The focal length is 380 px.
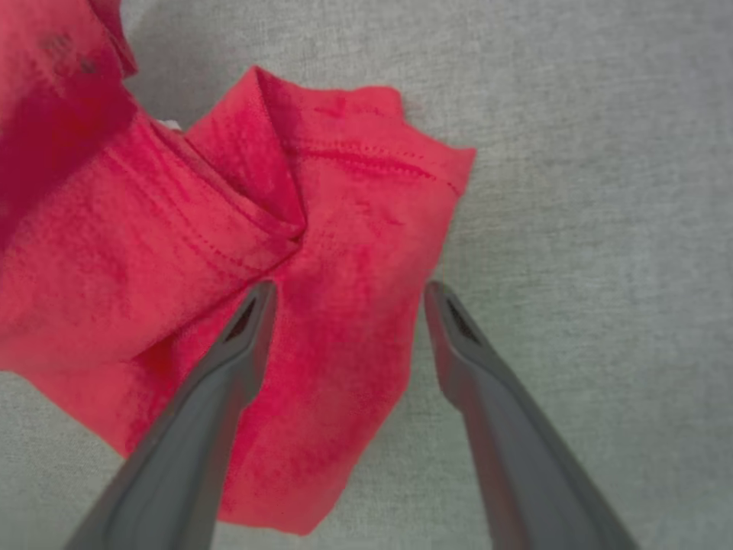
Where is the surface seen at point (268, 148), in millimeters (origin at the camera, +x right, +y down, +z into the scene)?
(-30, -39, 111)

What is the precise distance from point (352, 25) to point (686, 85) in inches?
4.25

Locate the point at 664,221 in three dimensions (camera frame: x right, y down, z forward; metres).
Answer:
(0.092, -0.016, 0.118)

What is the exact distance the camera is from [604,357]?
0.122 meters

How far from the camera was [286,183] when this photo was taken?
0.115 meters

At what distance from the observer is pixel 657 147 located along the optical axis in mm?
117

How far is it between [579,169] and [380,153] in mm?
63

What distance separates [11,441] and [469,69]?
0.242 m

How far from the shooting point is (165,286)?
10.8cm

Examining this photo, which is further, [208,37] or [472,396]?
[208,37]

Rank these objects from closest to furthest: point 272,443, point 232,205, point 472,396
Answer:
point 472,396
point 232,205
point 272,443

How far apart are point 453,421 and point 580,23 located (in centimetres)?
13.7

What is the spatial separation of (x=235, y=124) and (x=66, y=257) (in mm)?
63

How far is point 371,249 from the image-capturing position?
11.8 centimetres

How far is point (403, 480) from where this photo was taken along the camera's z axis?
136 millimetres

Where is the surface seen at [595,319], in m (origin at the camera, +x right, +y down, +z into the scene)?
(0.072, 0.014, 0.122)

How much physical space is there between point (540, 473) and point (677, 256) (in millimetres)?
96

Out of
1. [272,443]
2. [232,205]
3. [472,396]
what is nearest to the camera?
[472,396]

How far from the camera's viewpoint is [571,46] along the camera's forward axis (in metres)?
0.119

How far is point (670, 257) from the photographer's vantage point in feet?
0.388

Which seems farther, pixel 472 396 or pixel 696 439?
pixel 696 439

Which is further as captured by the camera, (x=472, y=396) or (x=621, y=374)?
(x=621, y=374)

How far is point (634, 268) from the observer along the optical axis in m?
0.119
